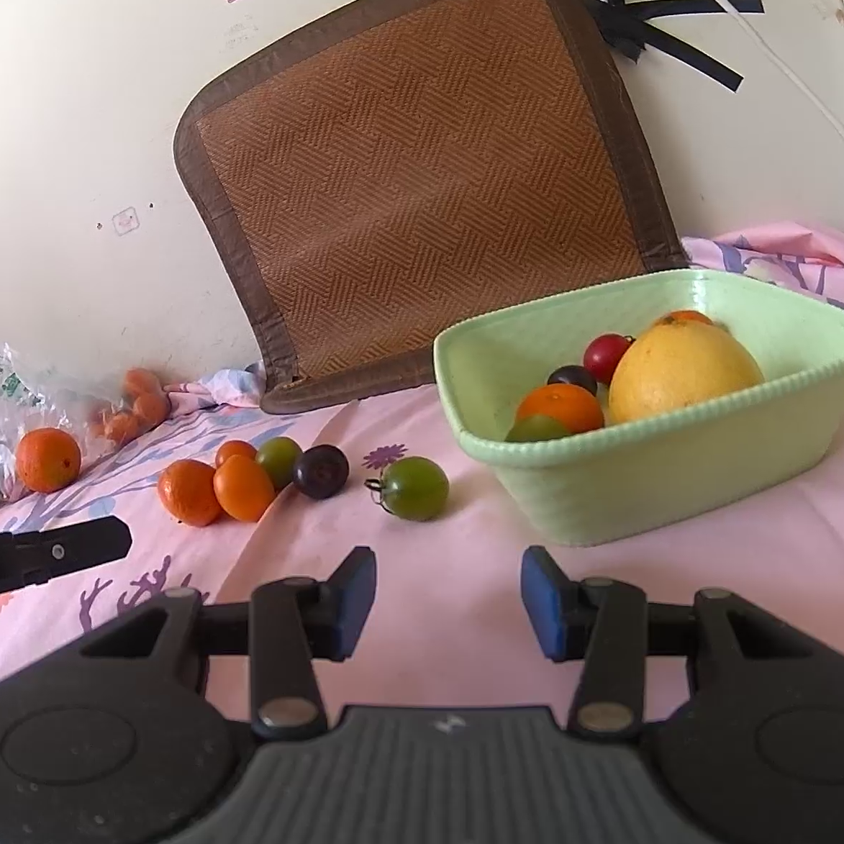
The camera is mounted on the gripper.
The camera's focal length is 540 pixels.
Operator: Guess how far the pink cloth is from the lens.
Robot: Somewhere near 15.5cm.
Operator: Distance of the green tomato at pixel (415,488) relative to the basin at pixel (674,466)?
Robot: Around 10.7cm.
Operator: Confirm or deny: the green tomato is wider than 1cm.
Robot: Yep.
Operator: Estimate how far from the lens the basin is.
Robot: 16.1cm.
Operator: Distance of the yellow fruit from the lens?
Robot: 17.4cm.
